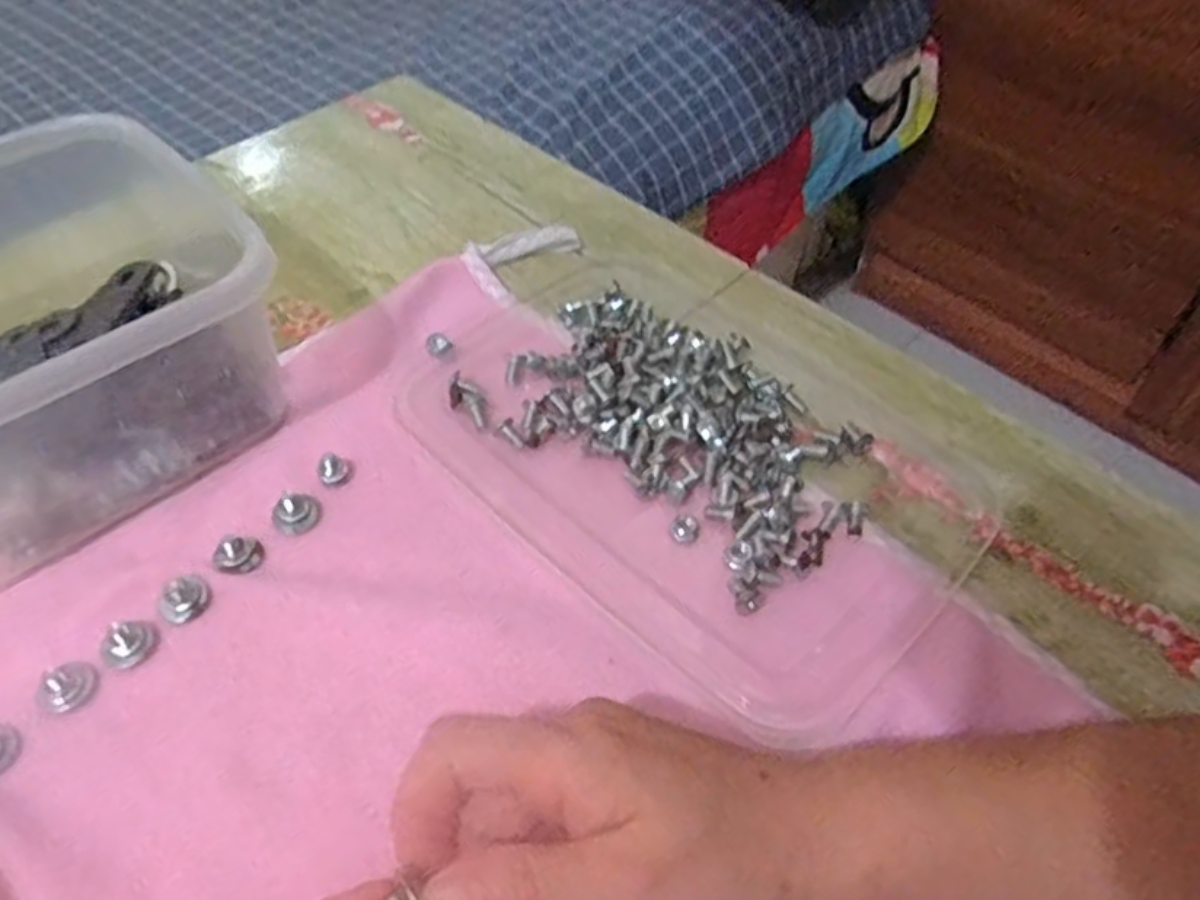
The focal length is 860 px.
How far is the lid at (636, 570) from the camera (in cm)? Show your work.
Endpoints: (371, 551), (978, 551)
Real size ≈ 25.7 cm
Apparent size = 978 - 371 = 607 px
Distance from the camera = focal length * real size / apparent size = 860 * 25.7 / 607 = 36.4 cm
